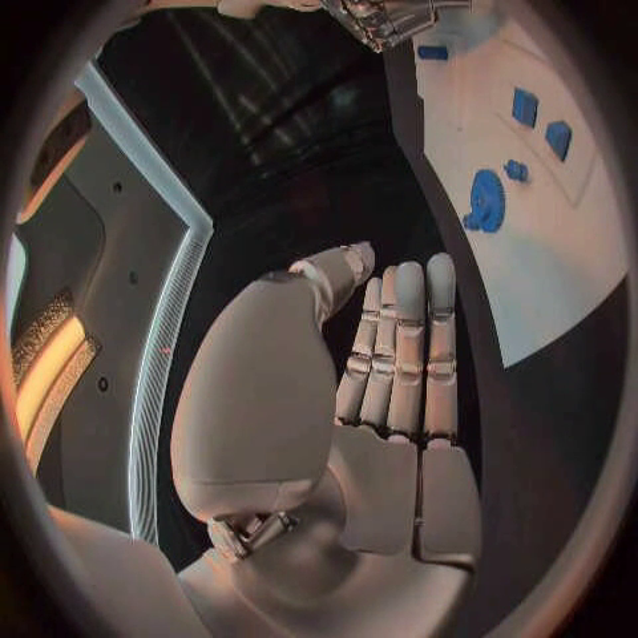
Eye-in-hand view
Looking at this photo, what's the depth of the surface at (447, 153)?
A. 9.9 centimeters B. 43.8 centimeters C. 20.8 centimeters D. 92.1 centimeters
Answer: C
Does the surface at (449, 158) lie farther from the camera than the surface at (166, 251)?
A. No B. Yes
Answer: A
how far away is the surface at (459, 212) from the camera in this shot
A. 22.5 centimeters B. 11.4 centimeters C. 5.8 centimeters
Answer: A
